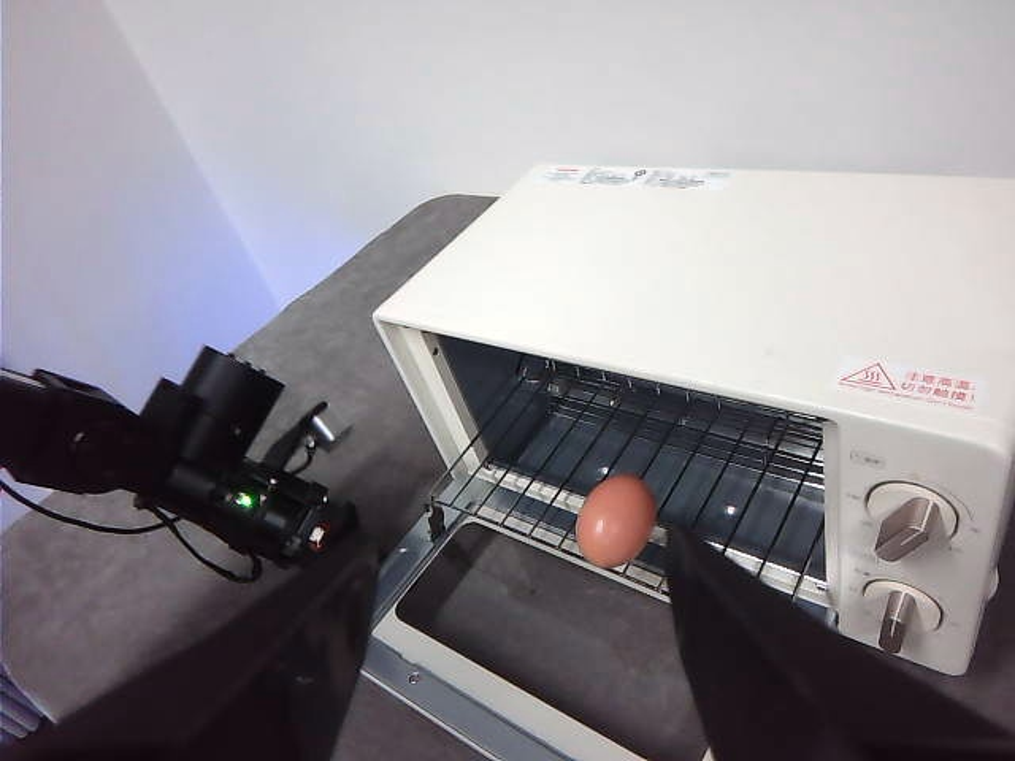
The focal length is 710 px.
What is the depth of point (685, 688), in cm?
43.5
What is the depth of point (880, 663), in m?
0.079
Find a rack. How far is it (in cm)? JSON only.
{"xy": [666, 460], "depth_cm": 54.4}
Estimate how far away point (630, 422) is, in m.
0.580
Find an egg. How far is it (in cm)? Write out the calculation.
Pixel: (617, 520)
Edge pixels: (594, 562), (637, 477)
Apparent span = sqrt((637 - 594)^2 + (562 - 477)^2) = 95 px
Actual span: about 6.0 cm
Distance = focal length * actual span / apparent span = 710 * 6.0 / 95 = 44.8 cm
